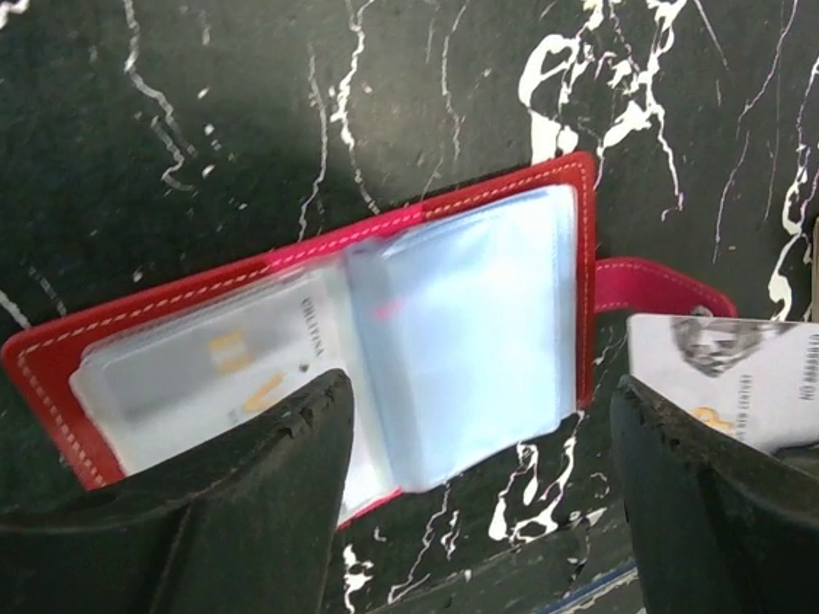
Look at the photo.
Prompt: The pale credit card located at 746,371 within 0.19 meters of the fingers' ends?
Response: yes

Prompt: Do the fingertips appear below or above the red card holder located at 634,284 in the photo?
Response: below

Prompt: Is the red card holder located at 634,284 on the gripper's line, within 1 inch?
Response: no

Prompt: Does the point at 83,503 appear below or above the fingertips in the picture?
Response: below

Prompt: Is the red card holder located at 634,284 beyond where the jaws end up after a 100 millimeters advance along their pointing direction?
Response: no

